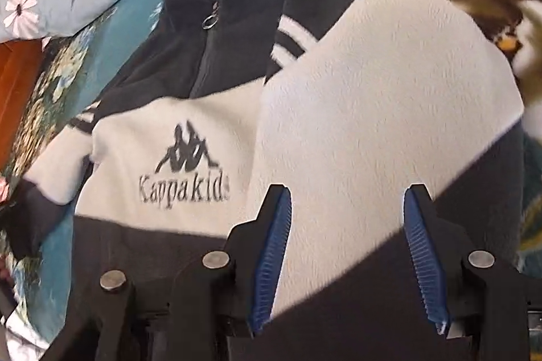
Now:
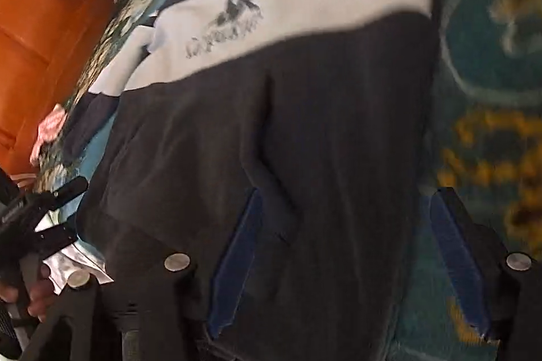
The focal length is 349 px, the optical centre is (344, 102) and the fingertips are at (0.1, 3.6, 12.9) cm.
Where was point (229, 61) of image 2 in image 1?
[197, 235]
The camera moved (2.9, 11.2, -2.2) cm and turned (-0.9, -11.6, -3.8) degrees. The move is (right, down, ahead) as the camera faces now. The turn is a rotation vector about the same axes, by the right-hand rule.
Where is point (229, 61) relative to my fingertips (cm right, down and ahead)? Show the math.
Same point in image 1: (197, 235)
Lens distortion: too large to triangulate
Depth ≈ 24.5 cm
Right of the camera ≈ -8.5 cm
Down from the camera ≈ -3.0 cm
Offset = (right, down, depth) - fingertips = (-8.5, -3.0, 24.5) - (0.1, 3.6, 12.9) = (-8.6, -6.6, 11.6) cm
Between the fingers? no
